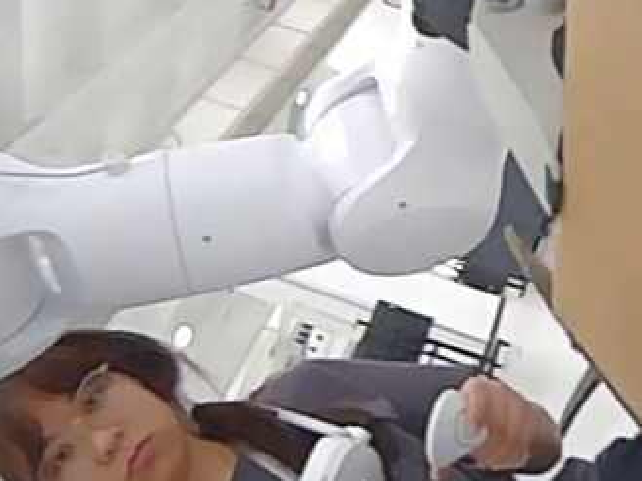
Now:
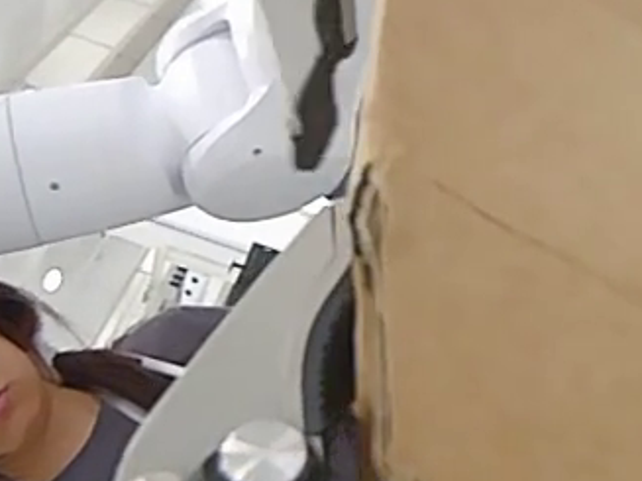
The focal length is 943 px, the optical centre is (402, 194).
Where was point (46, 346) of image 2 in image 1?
[186, 398]
